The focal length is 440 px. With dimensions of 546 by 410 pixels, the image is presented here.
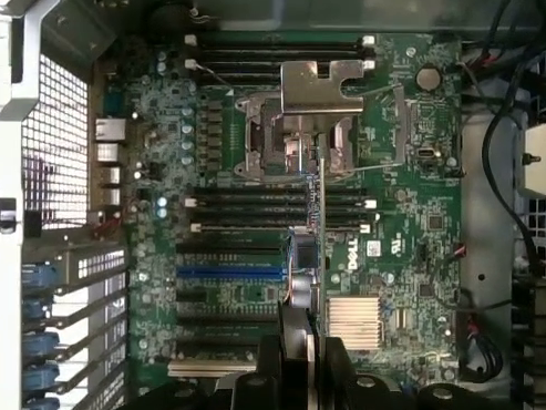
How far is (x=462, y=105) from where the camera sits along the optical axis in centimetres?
37.6

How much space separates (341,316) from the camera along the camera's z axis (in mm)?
362

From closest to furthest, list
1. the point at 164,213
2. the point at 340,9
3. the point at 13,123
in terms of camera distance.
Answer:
the point at 13,123
the point at 340,9
the point at 164,213

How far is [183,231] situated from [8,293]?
16.4 centimetres

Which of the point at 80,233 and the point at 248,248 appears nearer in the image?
the point at 80,233

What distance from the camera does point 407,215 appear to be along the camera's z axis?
369mm

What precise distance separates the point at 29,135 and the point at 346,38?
0.258m

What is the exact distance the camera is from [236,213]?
0.368 metres

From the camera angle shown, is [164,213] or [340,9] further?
[164,213]

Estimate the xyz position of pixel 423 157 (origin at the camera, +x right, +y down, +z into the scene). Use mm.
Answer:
(126, -39, 368)

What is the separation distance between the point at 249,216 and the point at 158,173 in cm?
8.6

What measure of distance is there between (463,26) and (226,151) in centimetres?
22.1

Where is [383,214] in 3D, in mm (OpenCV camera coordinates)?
(94, 8, 370)

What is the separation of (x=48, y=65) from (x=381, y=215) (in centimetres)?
27.0

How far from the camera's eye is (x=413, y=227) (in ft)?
1.211

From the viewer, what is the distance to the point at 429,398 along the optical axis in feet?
0.322

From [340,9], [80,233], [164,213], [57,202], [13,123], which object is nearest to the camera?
[13,123]

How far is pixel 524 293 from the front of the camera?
30.9 cm

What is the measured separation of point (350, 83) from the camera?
370 mm

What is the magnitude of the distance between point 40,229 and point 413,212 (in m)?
0.281

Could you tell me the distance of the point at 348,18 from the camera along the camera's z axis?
0.354m

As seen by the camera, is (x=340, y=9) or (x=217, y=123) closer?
(x=340, y=9)

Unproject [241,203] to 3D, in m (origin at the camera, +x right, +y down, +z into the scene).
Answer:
(-0.026, -0.001, 0.368)
